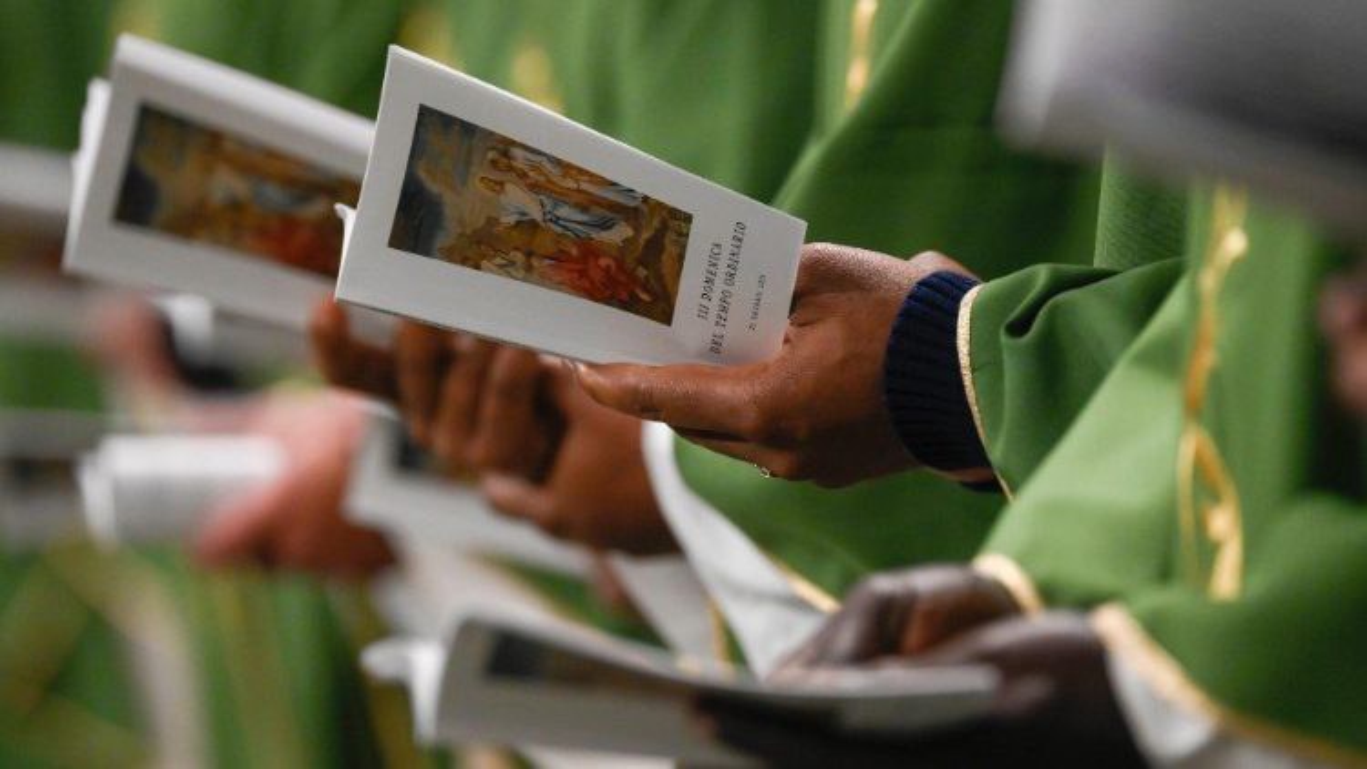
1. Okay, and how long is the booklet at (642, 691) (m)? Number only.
0.24
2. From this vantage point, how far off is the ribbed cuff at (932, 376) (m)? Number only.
1.21
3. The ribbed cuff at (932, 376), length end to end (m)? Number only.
0.08
